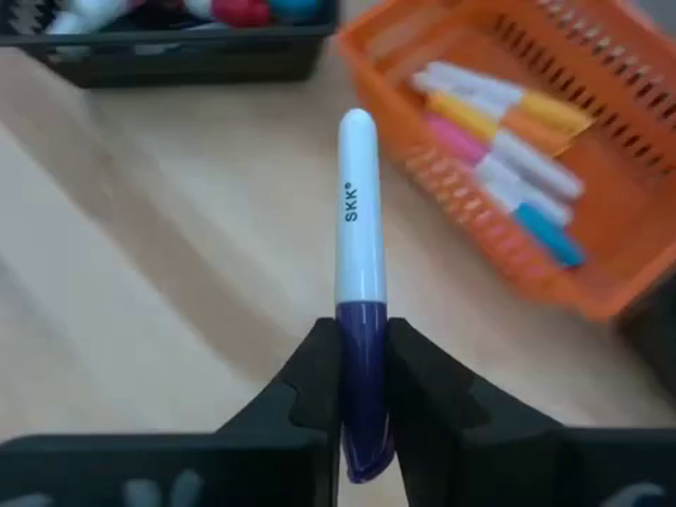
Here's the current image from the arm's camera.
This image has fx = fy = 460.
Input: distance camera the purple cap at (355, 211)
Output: approximately 10.6 cm
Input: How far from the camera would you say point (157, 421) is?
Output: approximately 19.8 cm
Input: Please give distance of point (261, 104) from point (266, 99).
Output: approximately 0.5 cm
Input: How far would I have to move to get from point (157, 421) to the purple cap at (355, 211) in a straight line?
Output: approximately 15.1 cm
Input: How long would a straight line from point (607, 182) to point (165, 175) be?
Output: approximately 22.4 cm
